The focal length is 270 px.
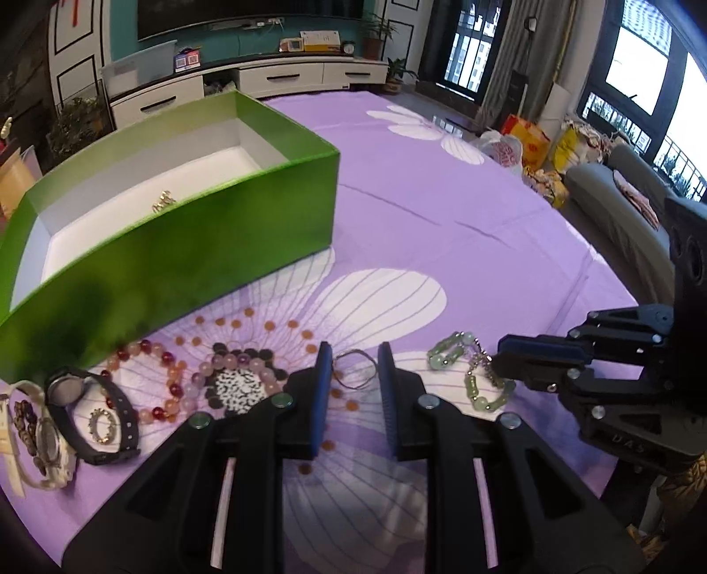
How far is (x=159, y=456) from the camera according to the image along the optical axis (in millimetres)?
46

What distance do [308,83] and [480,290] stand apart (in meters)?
1.977

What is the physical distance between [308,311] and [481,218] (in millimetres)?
194

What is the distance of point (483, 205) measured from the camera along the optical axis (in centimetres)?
25.9

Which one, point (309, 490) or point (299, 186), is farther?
point (299, 186)

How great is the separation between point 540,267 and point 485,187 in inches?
4.91

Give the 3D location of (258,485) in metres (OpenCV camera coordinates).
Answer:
(-0.021, 0.046, 0.045)

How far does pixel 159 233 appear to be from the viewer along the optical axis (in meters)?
0.097

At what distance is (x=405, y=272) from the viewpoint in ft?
0.613

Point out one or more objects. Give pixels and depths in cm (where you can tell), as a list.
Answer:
- purple flowered bench cloth (442, 221): 22.9 cm
- open green cardboard box (186, 247): 11.3 cm
- thin silver wire ring (355, 374)

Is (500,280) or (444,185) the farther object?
(444,185)

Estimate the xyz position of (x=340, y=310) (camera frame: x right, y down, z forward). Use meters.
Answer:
(-0.008, 0.018, 0.163)

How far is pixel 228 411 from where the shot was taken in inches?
4.57

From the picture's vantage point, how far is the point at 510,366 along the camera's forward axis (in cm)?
12.8

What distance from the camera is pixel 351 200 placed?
230 mm

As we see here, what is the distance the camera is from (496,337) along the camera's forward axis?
163 millimetres

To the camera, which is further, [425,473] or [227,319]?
[227,319]

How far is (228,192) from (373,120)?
35.0cm
